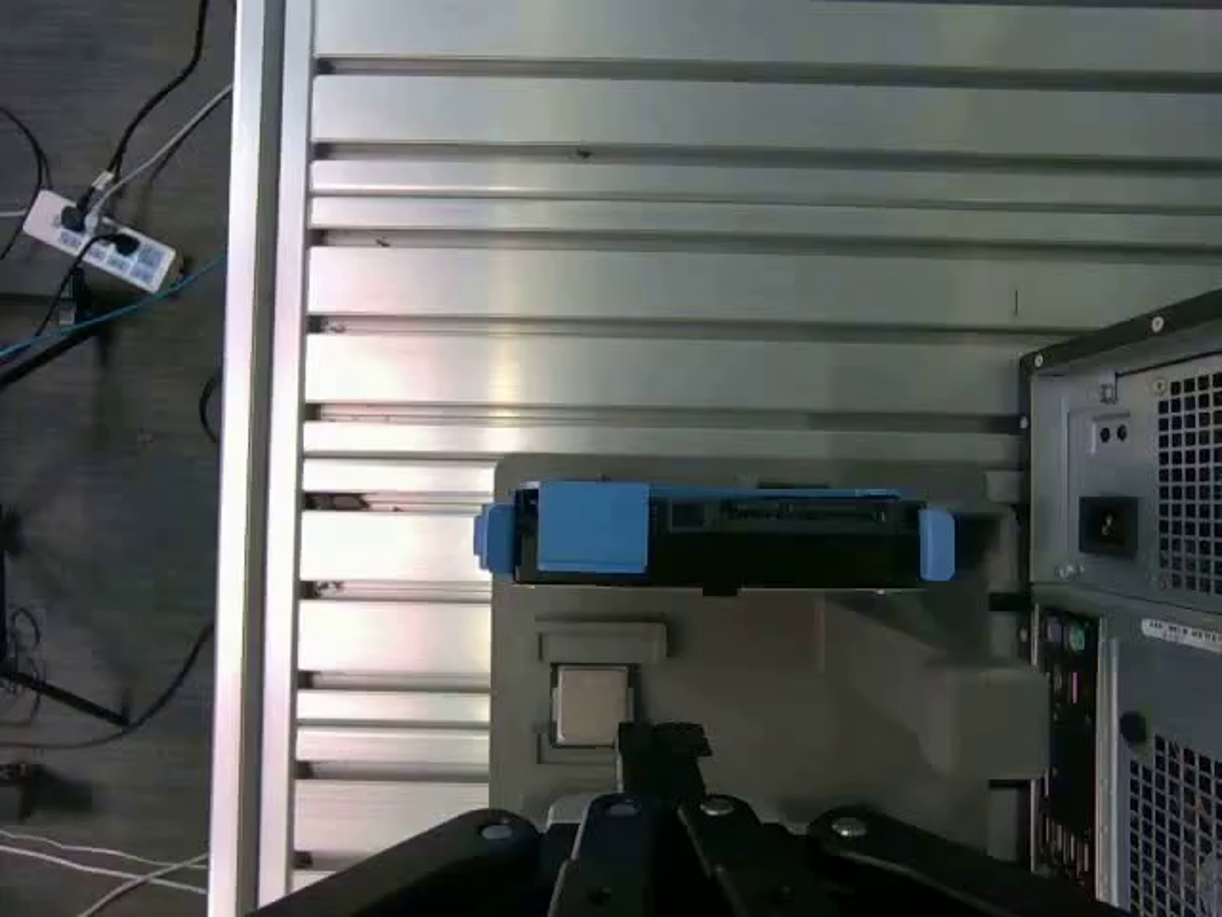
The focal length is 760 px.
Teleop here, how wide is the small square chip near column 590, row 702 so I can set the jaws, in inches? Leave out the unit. 1.3
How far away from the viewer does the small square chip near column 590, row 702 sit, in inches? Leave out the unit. 12.5
